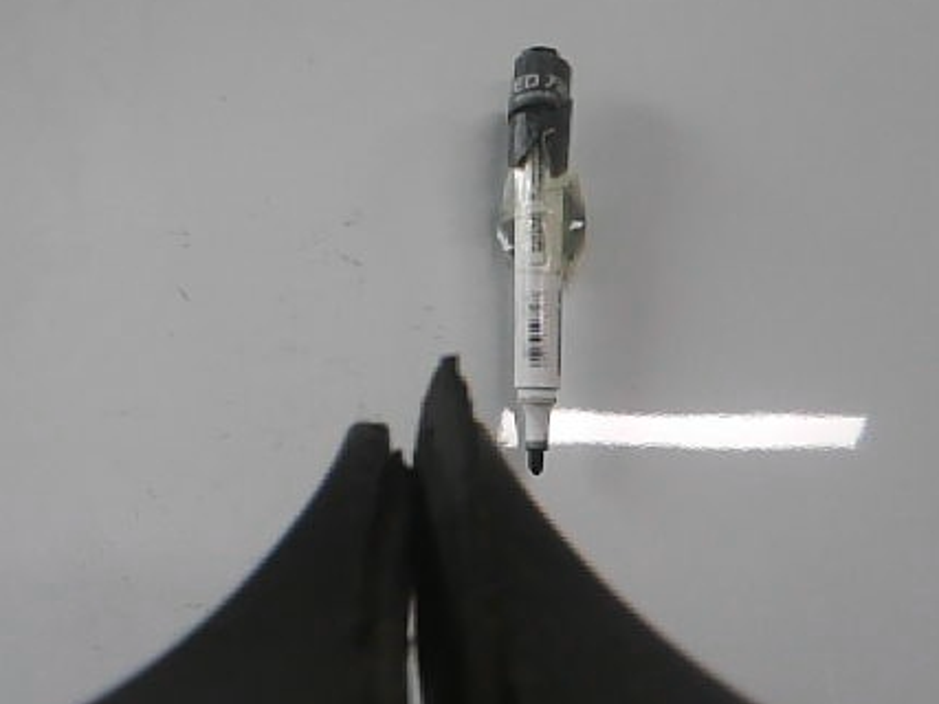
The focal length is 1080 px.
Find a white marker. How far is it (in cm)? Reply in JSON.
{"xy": [544, 212], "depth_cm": 34.2}
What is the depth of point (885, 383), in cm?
35.4
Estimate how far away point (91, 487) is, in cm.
34.7
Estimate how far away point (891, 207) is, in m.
0.367
